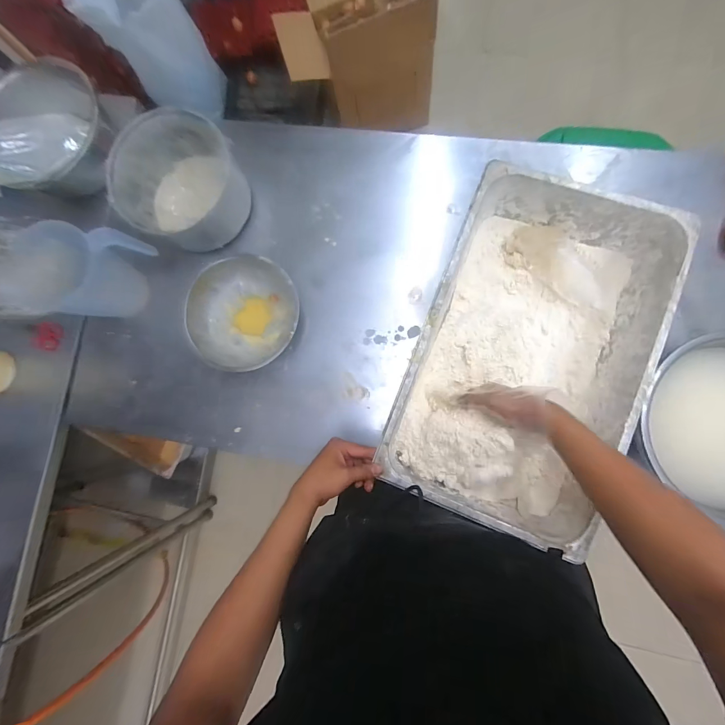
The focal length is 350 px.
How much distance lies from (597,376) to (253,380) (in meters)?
0.64

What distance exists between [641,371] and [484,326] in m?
0.25

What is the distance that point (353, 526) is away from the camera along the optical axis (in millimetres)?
517

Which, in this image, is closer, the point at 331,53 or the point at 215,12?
the point at 331,53

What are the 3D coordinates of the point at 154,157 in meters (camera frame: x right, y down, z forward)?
(-0.417, -0.412, 0.707)

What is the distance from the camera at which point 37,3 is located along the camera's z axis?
1.22 metres

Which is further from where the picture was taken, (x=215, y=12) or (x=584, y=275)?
(x=215, y=12)

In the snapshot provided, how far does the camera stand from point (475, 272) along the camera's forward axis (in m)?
0.67

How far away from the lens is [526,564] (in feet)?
1.50

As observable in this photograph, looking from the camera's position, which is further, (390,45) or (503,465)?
(390,45)

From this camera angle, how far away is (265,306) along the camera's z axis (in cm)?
73.2

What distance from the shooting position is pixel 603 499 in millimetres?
429

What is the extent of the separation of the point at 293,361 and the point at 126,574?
1.47m

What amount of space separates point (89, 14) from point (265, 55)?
2.841ft

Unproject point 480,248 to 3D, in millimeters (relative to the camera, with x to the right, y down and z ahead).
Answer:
(227, -220, 679)

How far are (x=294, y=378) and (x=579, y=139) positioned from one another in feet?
3.43

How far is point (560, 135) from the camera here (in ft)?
3.39

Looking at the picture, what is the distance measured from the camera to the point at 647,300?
1.827 ft

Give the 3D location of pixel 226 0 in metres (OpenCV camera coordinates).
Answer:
(-0.614, -1.628, 1.589)

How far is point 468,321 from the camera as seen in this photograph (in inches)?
26.60

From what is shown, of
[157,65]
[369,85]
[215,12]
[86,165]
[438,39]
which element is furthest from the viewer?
[438,39]

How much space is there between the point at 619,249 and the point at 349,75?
48.95 inches

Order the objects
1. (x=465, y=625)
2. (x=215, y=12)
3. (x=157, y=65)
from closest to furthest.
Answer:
(x=465, y=625) < (x=157, y=65) < (x=215, y=12)
